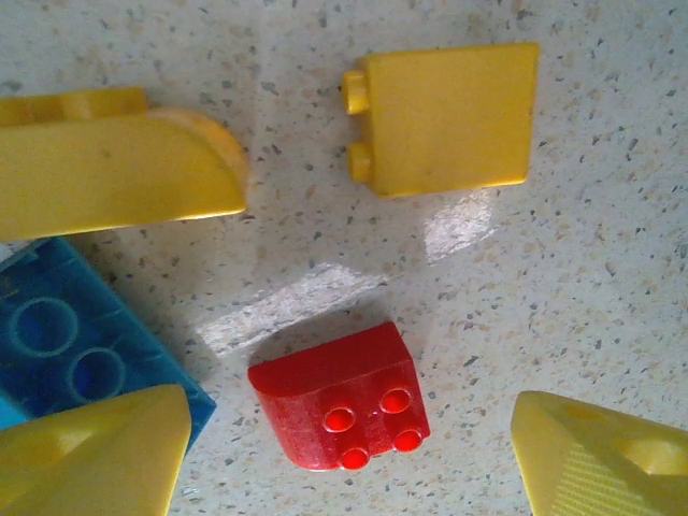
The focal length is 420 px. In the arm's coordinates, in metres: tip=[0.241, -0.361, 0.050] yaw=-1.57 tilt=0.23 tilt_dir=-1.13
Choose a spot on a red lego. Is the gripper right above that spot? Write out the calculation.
Red lego: at (342, 397)
Where the gripper would land: (330, 343)
Offset right in the image ≈ 0.001 m
Offset up in the image ≈ -0.010 m
Image right, in the arm's axes = (cos(yaw), sin(yaw)) = (cos(-1.57), sin(-1.57)) = (0.001, -1.000)
Image up, in the arm's axes = (-sin(yaw), cos(yaw)) = (1.000, 0.001)
Move = offset right × image right + offset up × image up = 0.001 × (0.001, -1.000) + (-0.010) × (1.000, 0.001) = (-0.010, -0.001) m
Target = tip + move = (0.241, -0.361) + (-0.010, -0.001) = (0.231, -0.362) m
Distance to move = √((-0.010)² + (-0.001)²) = 0.010 m
Lined up (within 0.02 m)? 0.010 < 0.02, so yes
